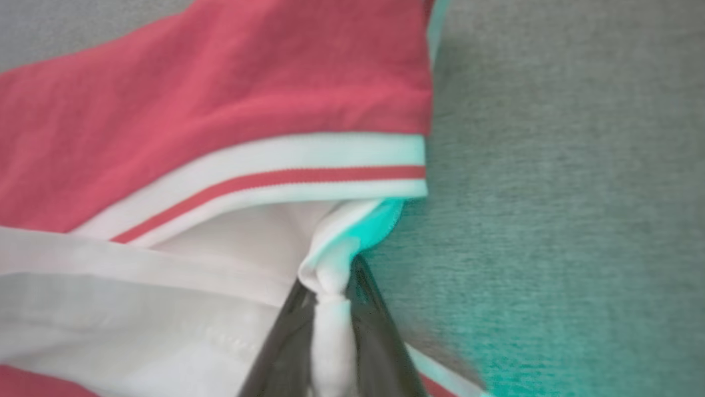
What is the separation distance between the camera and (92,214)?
0.10 m

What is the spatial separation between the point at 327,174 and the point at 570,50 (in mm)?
79

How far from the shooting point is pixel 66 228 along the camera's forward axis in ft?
0.34

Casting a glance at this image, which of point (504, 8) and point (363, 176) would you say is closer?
point (363, 176)

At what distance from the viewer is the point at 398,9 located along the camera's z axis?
0.310 ft

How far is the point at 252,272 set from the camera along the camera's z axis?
91mm

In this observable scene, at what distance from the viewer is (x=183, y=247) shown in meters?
0.09

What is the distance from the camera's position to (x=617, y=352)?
0.08 m

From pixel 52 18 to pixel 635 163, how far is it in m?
0.25

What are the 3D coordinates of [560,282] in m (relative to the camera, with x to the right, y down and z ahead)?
(0.053, 0.022, 0.085)

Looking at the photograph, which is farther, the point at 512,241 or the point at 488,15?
the point at 488,15

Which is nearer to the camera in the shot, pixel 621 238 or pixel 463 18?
pixel 621 238

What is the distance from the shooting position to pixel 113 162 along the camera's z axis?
105mm

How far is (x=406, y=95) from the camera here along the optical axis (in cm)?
9.1

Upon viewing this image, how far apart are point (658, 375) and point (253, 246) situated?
0.351 feet

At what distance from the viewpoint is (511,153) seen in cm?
9.6

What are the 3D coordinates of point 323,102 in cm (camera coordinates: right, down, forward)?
(-0.8, -2.5, 9.0)

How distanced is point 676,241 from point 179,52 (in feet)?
0.48

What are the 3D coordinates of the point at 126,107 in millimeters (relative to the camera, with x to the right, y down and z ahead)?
(-74, -30, 106)

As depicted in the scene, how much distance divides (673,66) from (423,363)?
0.10 m
